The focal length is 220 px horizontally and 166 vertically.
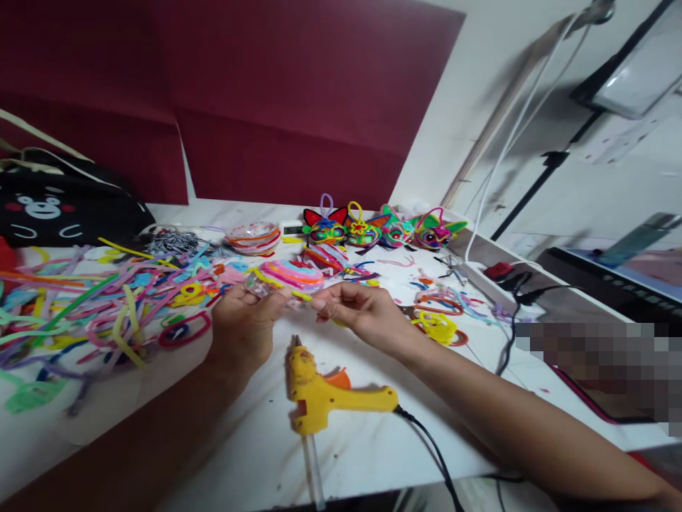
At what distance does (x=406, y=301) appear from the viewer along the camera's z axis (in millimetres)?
412

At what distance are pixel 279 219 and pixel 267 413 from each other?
1.643 feet

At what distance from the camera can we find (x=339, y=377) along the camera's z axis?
256 millimetres

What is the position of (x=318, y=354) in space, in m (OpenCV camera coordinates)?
(-0.031, 0.173, 0.290)

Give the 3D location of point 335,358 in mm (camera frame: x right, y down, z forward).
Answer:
(-7, 179, 288)

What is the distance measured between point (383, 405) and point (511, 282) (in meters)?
0.385

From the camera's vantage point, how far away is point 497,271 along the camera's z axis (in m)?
0.462

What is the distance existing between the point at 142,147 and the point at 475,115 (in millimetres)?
721

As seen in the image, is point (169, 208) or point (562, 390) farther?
point (169, 208)

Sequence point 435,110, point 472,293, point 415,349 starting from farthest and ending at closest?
point 435,110
point 472,293
point 415,349

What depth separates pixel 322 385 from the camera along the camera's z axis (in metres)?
0.234

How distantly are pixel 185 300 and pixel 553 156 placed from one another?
2.820 feet

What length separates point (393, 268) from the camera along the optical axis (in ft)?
1.688

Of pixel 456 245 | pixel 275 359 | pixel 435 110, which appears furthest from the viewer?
pixel 456 245

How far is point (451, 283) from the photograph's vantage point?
1.600ft

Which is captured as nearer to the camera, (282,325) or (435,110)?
(282,325)

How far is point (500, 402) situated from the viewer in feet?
0.607

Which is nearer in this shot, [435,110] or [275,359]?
[275,359]

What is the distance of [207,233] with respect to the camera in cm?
55.1

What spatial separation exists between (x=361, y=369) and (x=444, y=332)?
0.456 feet

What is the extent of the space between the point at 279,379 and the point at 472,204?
0.711 metres

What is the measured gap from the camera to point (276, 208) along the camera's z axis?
0.586 meters

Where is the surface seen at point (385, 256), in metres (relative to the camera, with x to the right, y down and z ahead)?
(0.109, 0.002, 0.558)
